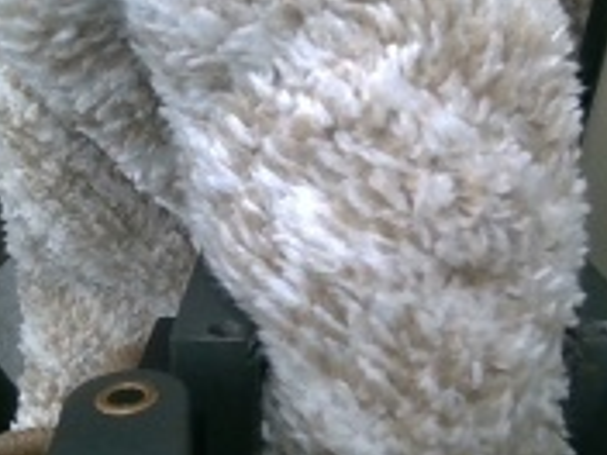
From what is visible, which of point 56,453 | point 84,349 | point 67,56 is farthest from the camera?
point 84,349

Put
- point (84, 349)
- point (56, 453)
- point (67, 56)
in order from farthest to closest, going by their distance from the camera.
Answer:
1. point (84, 349)
2. point (67, 56)
3. point (56, 453)

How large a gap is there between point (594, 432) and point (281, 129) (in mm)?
46

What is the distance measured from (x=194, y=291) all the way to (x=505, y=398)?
3.6cm

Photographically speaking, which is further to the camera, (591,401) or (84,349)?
(84,349)

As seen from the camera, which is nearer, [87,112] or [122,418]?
[122,418]

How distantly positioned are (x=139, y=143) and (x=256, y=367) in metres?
0.036

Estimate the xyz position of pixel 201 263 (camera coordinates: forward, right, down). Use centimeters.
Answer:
(9.1, -1.2, 0.4)

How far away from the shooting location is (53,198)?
0.365 feet

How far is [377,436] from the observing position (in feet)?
0.244

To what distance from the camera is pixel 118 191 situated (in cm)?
11.3

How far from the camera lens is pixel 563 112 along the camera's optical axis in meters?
0.078

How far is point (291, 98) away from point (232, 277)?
0.020m

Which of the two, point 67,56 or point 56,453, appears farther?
point 67,56

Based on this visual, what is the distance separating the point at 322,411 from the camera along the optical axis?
0.076 m

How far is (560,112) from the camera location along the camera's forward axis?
0.253 ft

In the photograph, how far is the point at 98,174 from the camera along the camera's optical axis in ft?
0.360

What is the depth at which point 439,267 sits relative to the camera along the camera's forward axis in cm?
7.4

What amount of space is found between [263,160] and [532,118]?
0.091 ft

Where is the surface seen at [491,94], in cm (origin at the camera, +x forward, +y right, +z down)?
(7.5, 1.9, -1.3)

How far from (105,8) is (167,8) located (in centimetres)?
1.1

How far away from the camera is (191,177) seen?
8.4cm

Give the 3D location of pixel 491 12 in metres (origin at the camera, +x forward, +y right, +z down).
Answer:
(0.075, 0.019, -0.021)
